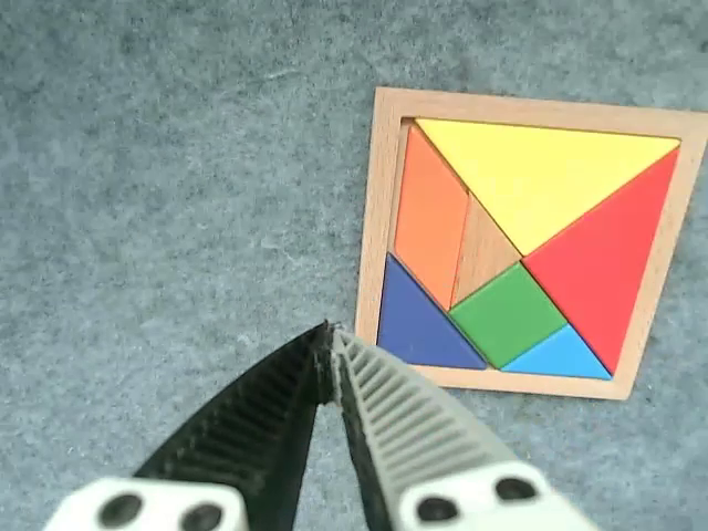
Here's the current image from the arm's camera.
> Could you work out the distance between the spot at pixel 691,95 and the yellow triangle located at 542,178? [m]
Roughly 0.063 m
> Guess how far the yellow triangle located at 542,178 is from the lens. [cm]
Roughly 18.4 cm
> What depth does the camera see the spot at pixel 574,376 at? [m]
Roughly 0.213 m
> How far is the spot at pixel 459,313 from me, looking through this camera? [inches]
Roughly 8.0 in
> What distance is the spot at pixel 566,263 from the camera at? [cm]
Roughly 19.5 cm
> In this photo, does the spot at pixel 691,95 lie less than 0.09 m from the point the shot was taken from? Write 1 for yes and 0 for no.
0
